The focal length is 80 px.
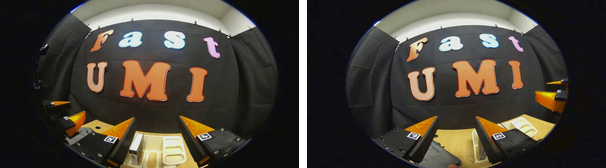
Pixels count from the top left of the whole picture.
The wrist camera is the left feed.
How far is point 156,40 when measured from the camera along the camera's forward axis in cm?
57.9

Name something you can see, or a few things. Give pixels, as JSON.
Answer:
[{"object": "bench", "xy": [187, 165]}, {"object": "bookshelf", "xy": [172, 150]}]

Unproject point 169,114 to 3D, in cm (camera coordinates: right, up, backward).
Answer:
(14.8, -26.5, -58.0)

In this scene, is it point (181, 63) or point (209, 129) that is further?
point (181, 63)

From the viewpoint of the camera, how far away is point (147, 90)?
1.937 feet

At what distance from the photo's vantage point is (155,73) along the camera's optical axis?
0.575 m

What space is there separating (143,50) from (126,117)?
638mm

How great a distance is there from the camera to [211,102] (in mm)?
528

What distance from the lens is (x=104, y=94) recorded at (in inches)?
25.67

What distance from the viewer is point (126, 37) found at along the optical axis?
0.619 m

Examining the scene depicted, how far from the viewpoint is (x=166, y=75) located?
1.863 feet

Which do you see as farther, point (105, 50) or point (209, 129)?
point (105, 50)

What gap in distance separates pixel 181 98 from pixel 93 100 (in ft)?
2.655

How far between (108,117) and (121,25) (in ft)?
3.500

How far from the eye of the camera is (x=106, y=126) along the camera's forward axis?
24.99 inches

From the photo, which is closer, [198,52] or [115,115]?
[198,52]

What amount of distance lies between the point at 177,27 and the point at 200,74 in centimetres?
51.7

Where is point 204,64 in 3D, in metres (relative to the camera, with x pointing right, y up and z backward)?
(0.424, 0.178, -0.529)
